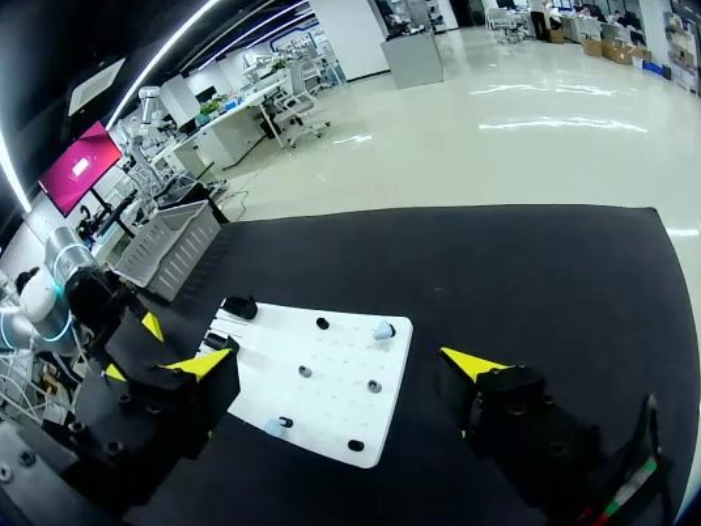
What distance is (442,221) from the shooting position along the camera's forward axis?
36.2 centimetres

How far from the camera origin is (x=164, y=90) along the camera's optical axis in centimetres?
375.4

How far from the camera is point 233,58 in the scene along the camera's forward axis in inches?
173.89

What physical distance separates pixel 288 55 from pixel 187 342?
4701 millimetres

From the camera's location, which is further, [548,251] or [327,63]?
[327,63]

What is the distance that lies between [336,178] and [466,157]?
38.97 inches

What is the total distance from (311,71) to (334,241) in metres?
4.828

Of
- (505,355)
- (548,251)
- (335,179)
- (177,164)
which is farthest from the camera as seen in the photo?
(177,164)

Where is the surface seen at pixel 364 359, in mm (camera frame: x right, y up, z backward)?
(14, -99, -273)

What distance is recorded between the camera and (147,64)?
2799 millimetres

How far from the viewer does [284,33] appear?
4.175 meters

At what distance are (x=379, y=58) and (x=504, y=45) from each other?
2739 mm

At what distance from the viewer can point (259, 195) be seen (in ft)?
7.937

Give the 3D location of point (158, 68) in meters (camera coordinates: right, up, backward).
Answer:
(-3.695, 3.749, -3.357)

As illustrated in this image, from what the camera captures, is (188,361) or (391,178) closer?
(188,361)

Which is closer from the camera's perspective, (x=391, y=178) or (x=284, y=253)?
(x=284, y=253)

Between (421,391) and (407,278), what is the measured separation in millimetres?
137

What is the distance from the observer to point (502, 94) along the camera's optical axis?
2.190 metres

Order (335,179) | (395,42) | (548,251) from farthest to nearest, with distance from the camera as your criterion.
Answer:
(395,42) > (335,179) > (548,251)

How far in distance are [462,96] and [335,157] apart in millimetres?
1613

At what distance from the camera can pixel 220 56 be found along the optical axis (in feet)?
14.235

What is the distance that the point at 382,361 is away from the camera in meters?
0.264

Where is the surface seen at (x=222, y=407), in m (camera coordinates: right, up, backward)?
(-0.048, -0.055, -0.086)
